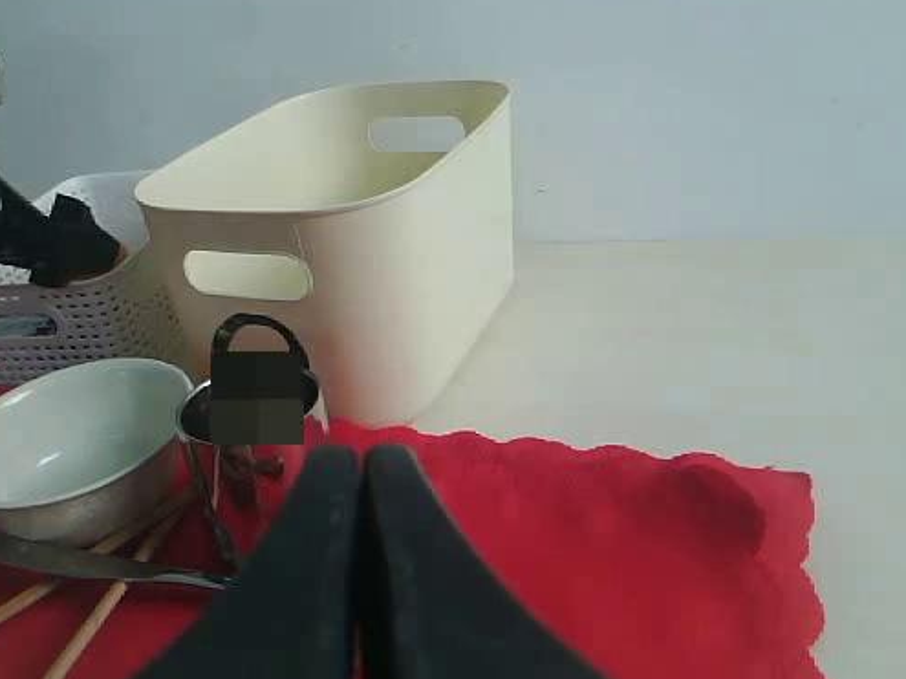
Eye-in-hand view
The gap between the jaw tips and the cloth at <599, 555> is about 27.2cm.
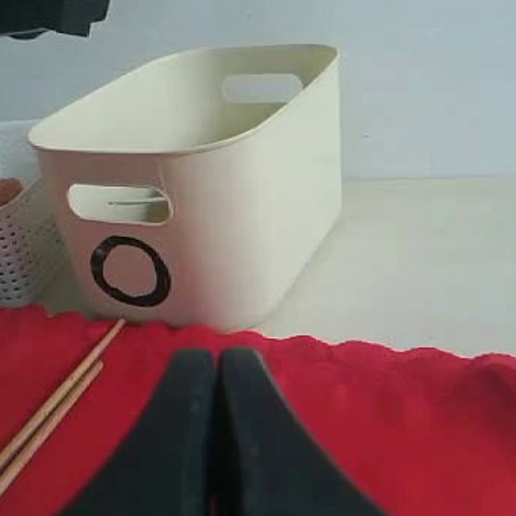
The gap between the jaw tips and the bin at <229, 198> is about 31.6cm.
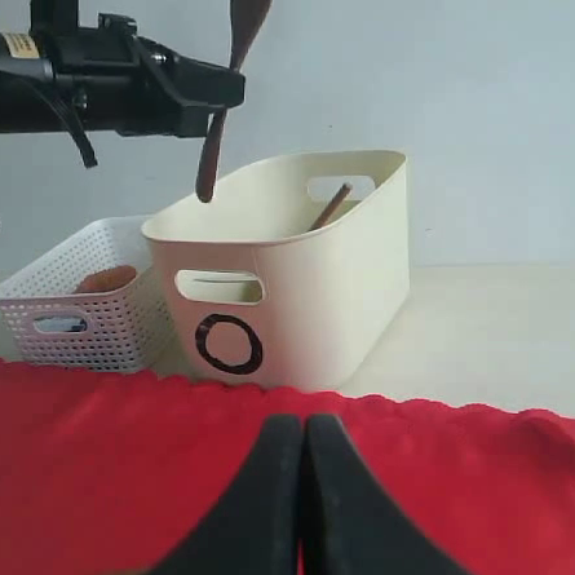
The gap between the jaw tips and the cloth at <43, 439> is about 40.5cm.
